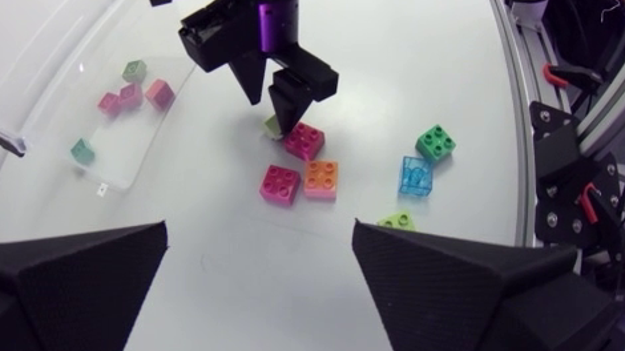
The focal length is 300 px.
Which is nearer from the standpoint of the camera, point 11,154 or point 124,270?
point 124,270

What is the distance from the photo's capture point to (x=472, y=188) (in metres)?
0.295

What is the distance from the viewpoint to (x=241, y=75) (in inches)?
12.25

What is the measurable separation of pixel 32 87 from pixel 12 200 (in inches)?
10.36

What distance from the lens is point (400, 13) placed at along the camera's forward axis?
0.411m

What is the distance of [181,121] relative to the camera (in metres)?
0.367

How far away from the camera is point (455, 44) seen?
1.235 feet

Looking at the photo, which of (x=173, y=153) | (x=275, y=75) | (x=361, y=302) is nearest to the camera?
(x=275, y=75)

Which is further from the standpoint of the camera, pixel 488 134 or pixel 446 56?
pixel 446 56

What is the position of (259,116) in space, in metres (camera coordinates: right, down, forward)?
(-0.063, -0.072, 0.357)

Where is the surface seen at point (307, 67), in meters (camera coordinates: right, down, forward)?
(-0.002, -0.086, 0.230)

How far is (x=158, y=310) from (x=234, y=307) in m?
0.088

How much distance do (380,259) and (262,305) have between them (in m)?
0.212

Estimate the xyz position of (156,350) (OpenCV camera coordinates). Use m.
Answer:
(-0.155, 0.193, 0.251)

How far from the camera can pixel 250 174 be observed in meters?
0.327

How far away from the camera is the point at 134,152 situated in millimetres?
354

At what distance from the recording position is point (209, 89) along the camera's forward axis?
384 mm

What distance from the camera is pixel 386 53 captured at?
0.378m

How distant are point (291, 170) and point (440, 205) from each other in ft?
0.522

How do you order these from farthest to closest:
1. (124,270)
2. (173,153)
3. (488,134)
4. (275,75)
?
(173,153)
(488,134)
(275,75)
(124,270)

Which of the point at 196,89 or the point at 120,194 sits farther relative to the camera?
the point at 196,89

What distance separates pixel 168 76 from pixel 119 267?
417mm

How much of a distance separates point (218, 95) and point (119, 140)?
162mm
